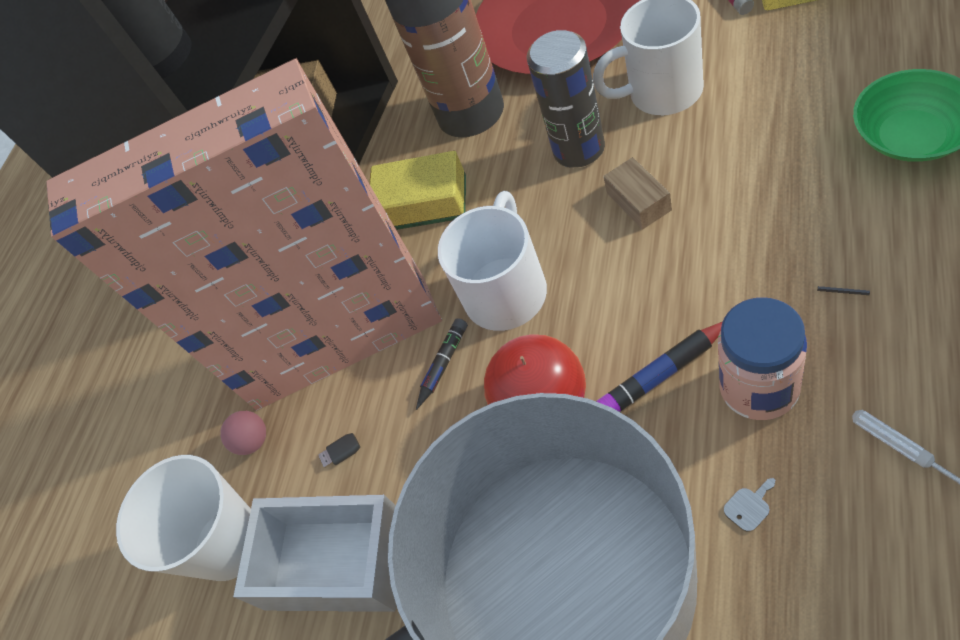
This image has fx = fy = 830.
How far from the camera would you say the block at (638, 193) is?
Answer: Approximately 29.7 inches
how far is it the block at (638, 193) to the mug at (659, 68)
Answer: Approximately 5.0 inches
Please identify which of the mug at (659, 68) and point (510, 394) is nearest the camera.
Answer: Point (510, 394)
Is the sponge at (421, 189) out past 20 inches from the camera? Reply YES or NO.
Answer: YES
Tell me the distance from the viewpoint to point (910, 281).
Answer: Approximately 26.5 inches
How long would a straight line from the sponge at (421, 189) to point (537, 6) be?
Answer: Approximately 11.9 inches
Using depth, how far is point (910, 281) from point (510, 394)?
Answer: Approximately 13.4 inches
